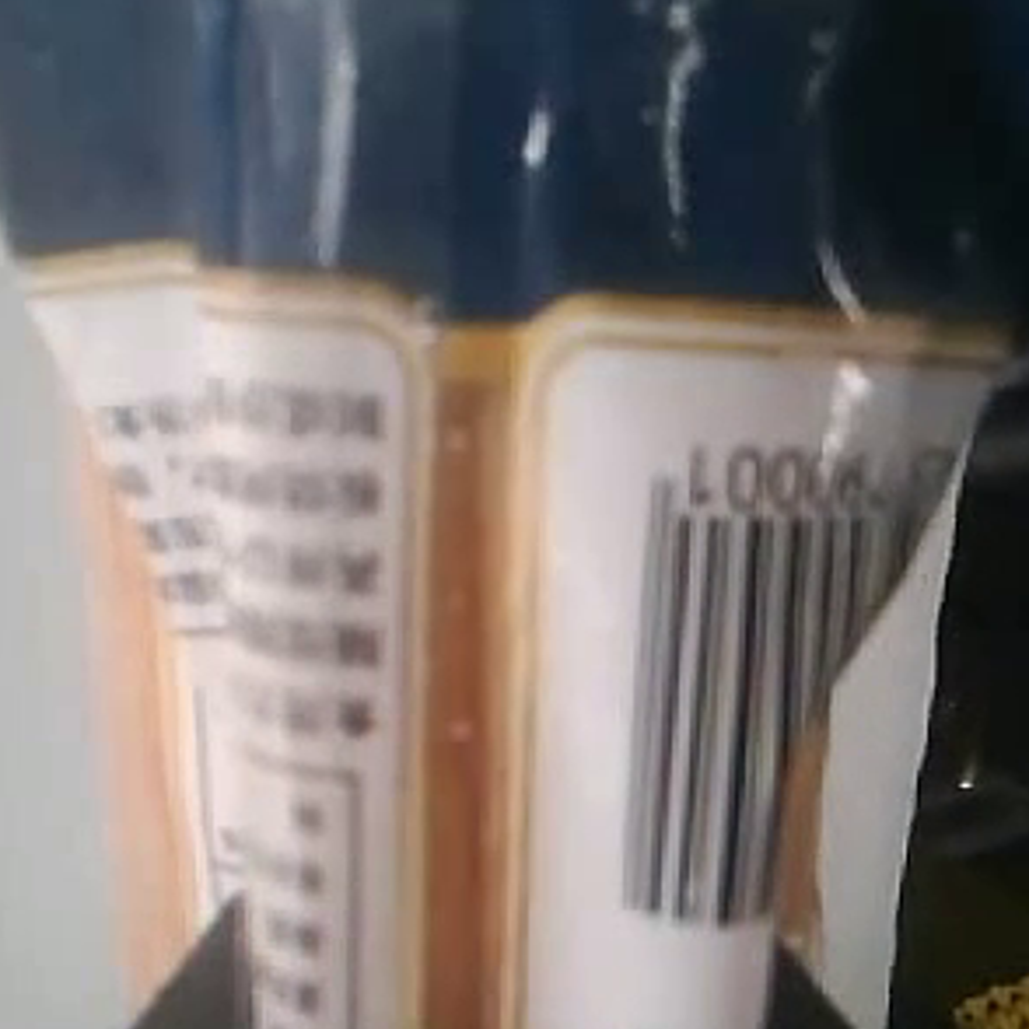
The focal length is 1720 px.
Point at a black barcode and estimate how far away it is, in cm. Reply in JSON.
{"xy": [757, 596], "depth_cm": 7.5}
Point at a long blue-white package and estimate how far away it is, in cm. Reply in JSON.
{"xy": [547, 208], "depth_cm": 7.0}
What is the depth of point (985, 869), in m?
2.991
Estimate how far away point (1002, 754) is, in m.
3.089
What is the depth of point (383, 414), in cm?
7.3
